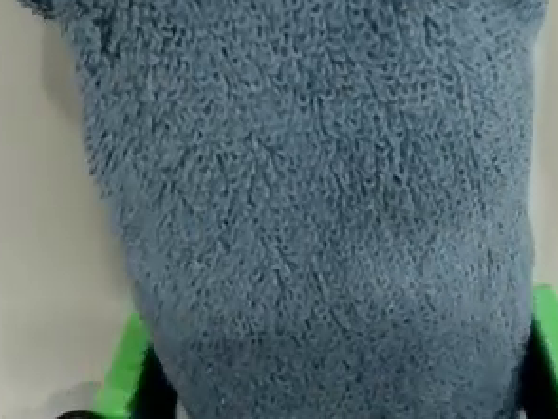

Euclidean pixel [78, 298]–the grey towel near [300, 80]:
97mm.
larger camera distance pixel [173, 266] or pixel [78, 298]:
Pixel [78, 298].
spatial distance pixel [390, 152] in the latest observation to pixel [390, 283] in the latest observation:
19mm.
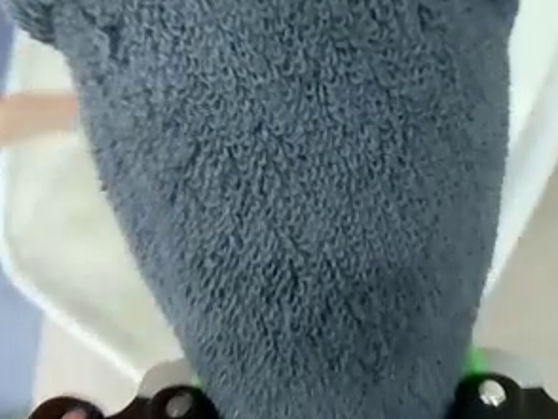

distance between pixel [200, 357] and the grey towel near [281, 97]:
43mm.
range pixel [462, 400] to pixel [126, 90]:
71mm.
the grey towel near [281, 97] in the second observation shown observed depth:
81mm.
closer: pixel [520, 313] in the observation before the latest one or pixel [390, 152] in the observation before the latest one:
Pixel [390, 152] in the observation before the latest one.
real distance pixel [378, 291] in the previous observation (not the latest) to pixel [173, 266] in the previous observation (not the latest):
28mm.
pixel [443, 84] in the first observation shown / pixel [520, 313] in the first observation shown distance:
47mm.
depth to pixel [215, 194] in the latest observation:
87mm.
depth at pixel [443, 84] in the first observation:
85mm.
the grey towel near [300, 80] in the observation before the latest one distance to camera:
82mm.
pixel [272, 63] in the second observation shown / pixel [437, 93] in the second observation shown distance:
22mm.
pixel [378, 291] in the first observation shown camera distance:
94mm.
